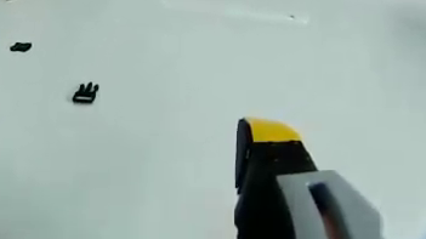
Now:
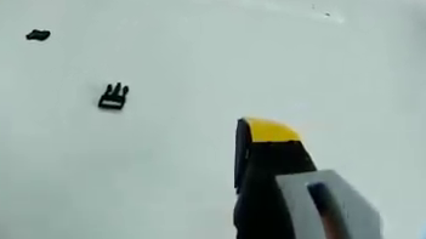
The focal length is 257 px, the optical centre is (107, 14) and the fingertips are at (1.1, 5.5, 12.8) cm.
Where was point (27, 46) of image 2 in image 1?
[12, 57]
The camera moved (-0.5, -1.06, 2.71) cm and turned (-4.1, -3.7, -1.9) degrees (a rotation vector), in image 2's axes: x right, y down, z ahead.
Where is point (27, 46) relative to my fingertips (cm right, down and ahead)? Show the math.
In image 1: (12, 57)
Lens distortion: too large to triangulate
Depth by eye: about 34.8 cm
Right of the camera: about -11.2 cm
Down from the camera: about 4.5 cm
Offset = (right, down, depth) - fingertips = (-11.2, 4.5, 34.8) - (1.1, 5.5, 12.8) = (-12.3, -1.0, 22.0) cm
Between the fingers? no
